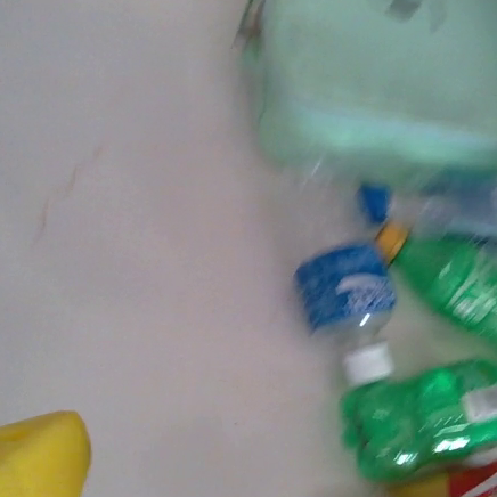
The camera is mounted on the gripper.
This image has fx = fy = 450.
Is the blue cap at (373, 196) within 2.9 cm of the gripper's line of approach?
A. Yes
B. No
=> B. No
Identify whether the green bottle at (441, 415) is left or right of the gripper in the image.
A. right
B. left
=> A. right
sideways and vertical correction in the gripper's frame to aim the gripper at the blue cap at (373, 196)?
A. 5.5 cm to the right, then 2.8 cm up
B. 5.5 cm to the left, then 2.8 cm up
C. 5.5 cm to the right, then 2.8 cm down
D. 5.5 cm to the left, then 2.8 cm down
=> C. 5.5 cm to the right, then 2.8 cm down
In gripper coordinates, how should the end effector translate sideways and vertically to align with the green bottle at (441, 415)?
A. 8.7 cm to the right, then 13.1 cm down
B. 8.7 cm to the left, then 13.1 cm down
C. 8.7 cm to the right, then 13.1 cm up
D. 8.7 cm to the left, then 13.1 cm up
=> A. 8.7 cm to the right, then 13.1 cm down
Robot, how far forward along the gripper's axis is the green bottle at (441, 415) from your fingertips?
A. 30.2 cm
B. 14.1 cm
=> B. 14.1 cm
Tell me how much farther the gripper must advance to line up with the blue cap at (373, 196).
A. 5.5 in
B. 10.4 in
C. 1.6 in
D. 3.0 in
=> B. 10.4 in
